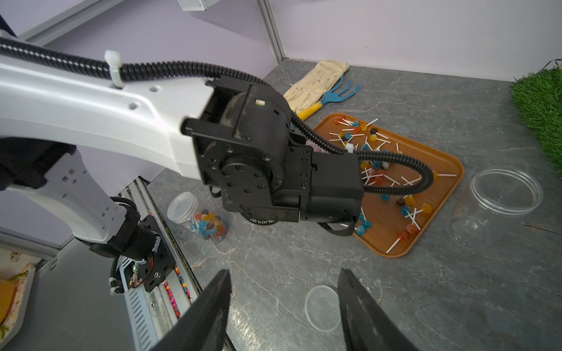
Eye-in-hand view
can u tell if the candies at pixel (410, 201) is left or right of gripper
right
need to line the fingers up with the brown tray at pixel (386, 240), which way, left or right?
right
how far is the wide empty jar at pixel (498, 201) off the gripper centerline, left or right? Roughly is fine.
24 cm to the right
What's the forward offset of the wide empty jar at pixel (498, 201) from the fingertips along the tool axis? Roughly is fine.
about 12 cm
Ignoring left-right and up-down, how far ahead of the fingers along the gripper's pointing direction is the candies at pixel (410, 201)? Roughly is fine.
about 22 cm
Does the TCP fall short of the brown tray at pixel (386, 240) after 7 cm along its heading?
yes
